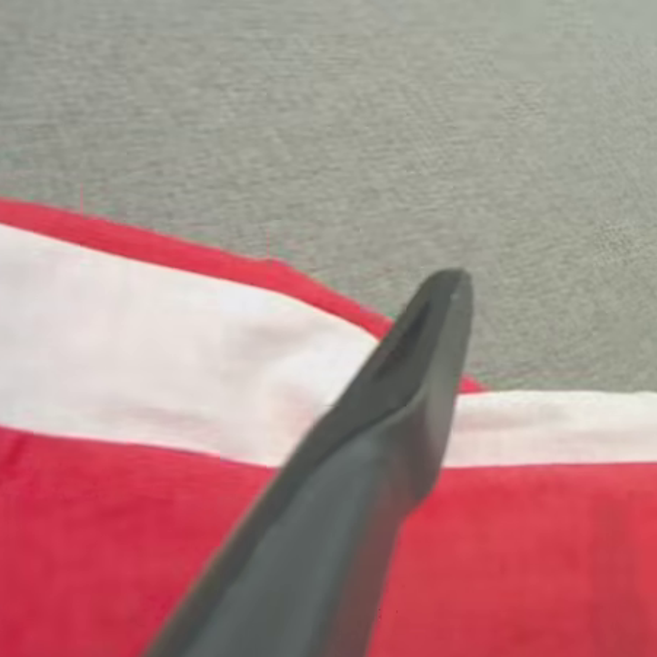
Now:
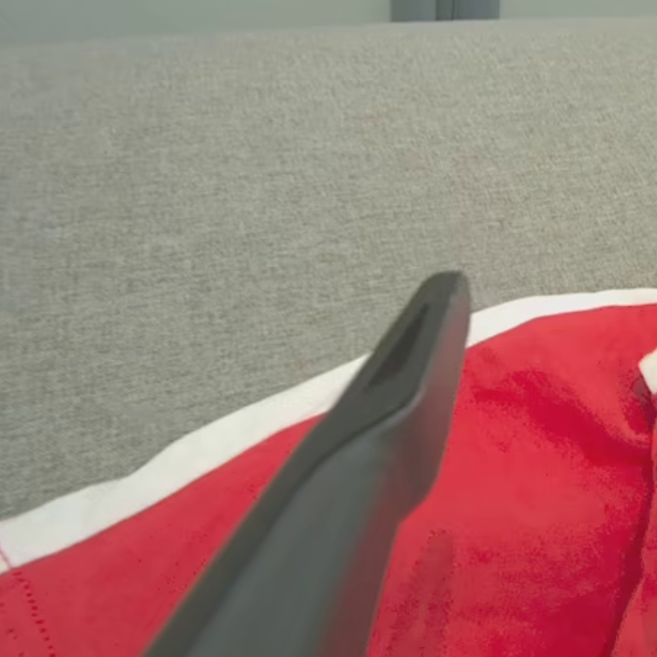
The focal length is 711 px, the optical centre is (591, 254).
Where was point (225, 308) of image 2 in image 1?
out of view
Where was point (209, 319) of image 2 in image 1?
out of view
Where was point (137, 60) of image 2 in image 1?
out of view
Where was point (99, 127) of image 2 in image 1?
out of view
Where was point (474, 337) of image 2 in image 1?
out of view
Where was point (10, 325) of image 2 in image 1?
out of view
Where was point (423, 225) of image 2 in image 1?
out of view
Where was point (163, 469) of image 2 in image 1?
out of view
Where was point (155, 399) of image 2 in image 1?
out of view
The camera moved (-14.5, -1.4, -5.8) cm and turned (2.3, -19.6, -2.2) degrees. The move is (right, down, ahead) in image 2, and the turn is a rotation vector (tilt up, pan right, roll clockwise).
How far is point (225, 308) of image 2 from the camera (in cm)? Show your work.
In image 1: out of view, so can't triangulate
Estimated depth ≈ 21.3 cm
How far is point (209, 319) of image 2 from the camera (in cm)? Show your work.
In image 1: out of view, so can't triangulate
Estimated depth ≈ 21.0 cm
